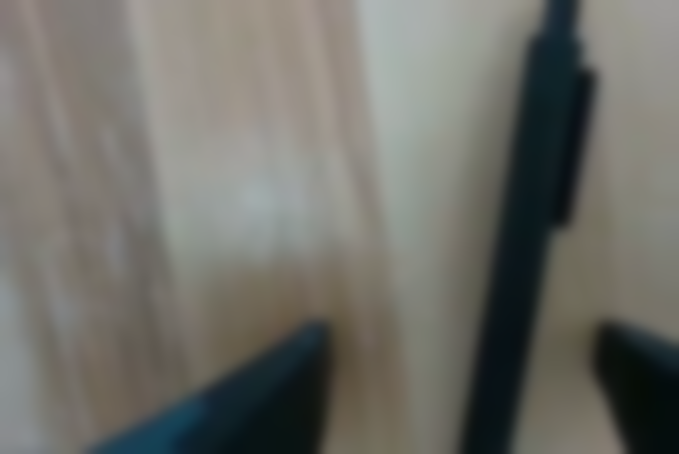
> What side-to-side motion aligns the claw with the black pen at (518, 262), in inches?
0.3 in right
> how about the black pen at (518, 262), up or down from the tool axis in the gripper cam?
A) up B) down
A
